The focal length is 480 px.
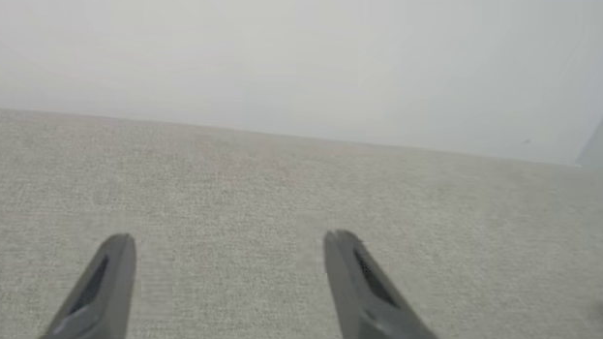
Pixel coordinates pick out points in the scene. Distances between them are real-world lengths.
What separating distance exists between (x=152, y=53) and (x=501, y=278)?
42.8cm

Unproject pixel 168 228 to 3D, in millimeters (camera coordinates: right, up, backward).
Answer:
(-79, -35, -273)

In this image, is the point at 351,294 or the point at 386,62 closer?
the point at 351,294

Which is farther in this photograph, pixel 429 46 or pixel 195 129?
pixel 429 46

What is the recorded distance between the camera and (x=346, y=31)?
600mm

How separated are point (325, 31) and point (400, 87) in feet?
0.45

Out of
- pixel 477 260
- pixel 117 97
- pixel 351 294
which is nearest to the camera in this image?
pixel 351 294

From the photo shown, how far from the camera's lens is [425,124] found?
709 millimetres

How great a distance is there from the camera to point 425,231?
33.3cm

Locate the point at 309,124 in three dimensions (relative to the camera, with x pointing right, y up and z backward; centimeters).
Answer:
(0.7, 6.1, -65.0)

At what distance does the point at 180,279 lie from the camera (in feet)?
0.79

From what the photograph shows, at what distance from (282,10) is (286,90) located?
0.10 metres

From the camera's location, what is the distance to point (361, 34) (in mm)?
609

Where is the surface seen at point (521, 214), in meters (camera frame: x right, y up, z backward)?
(0.163, -0.034, -0.385)

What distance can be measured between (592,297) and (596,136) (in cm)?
64.4

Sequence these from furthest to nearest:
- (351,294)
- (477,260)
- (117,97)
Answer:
(117,97)
(477,260)
(351,294)

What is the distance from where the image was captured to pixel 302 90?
0.62 metres

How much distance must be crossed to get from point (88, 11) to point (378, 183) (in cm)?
36.7

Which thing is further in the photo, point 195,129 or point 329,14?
point 329,14

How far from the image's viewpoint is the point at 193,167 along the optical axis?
1.114 ft

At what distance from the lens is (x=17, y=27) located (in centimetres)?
48.1

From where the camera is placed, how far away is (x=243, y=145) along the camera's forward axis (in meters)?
0.39

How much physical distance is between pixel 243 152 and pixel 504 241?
0.643 ft
